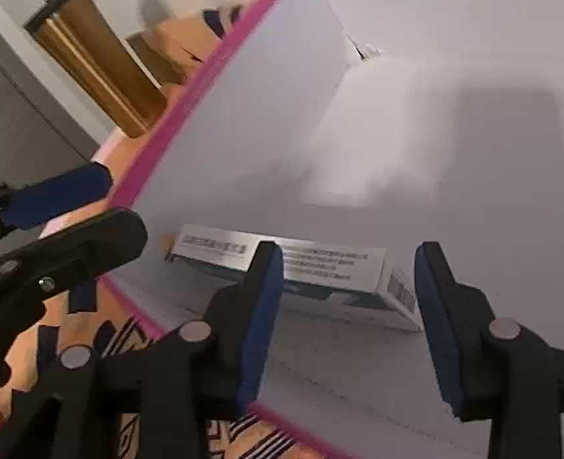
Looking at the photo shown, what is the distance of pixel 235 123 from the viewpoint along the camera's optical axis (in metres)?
0.241

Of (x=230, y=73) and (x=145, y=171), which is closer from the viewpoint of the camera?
(x=145, y=171)

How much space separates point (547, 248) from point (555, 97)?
0.100 m

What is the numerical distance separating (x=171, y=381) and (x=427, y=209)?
0.591 feet

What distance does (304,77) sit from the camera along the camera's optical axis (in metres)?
0.273

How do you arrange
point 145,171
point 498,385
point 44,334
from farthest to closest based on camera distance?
point 44,334, point 145,171, point 498,385

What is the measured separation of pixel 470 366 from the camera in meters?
0.071

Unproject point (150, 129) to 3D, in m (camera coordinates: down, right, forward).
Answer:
(-0.112, -0.158, 0.457)

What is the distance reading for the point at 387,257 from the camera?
0.148 m

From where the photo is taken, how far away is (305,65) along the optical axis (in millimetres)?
269

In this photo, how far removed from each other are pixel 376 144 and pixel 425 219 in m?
0.068

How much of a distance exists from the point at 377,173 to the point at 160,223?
13.3cm

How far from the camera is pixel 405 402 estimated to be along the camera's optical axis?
0.175 m

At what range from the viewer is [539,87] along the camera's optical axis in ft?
0.670

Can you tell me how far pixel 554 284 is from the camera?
160 millimetres

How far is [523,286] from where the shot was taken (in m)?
0.169

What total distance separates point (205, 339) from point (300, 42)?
23.3 centimetres

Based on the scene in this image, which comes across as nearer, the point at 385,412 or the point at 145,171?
the point at 385,412

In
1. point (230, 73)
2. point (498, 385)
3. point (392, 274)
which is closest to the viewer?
point (498, 385)

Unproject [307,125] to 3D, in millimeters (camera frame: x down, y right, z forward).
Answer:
(-75, 18, 289)

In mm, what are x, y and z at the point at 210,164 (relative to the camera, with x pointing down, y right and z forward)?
(-37, -42, 235)

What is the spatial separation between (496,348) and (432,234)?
0.477 feet
